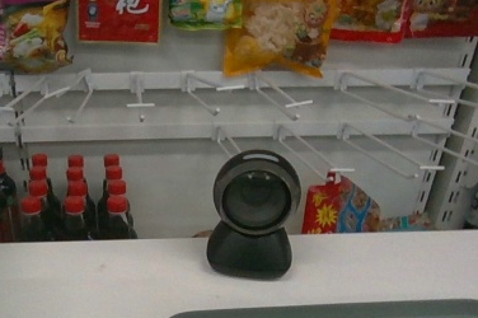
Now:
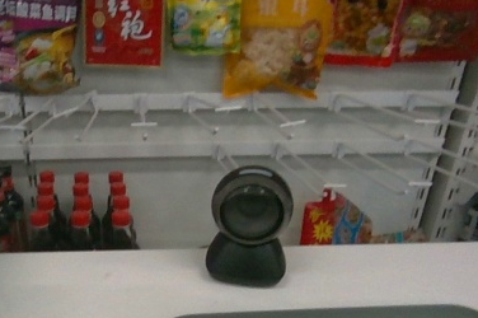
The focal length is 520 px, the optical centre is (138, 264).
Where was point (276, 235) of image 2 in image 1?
[282, 225]
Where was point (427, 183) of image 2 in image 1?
[438, 167]
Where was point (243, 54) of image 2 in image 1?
[245, 29]
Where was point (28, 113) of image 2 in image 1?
[19, 93]
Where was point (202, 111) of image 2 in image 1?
[202, 90]
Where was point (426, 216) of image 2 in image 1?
[432, 200]
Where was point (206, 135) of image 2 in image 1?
[206, 116]
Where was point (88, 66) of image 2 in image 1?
[81, 43]
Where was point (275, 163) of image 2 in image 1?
[278, 145]
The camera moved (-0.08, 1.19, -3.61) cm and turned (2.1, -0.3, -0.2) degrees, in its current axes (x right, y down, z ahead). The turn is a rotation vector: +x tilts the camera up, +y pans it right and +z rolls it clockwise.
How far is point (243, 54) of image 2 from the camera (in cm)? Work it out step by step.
In image 1: (245, 29)
Lens distortion: small
Without the rotation = (245, 29) rotated by (-2.1, 0.3, 0.2) degrees = (247, 52)
Disparity in x = 247 - 243 = 4 px, too small to triangulate
Depth by eye: about 94.6 cm
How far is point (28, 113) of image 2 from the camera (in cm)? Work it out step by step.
In image 1: (19, 93)
Lens distortion: small
Without the rotation = (19, 93) rotated by (-2.1, 0.3, 0.2) degrees = (24, 114)
Disparity in x = 24 - 28 = -4 px, too small to triangulate
Depth by eye: about 99.0 cm
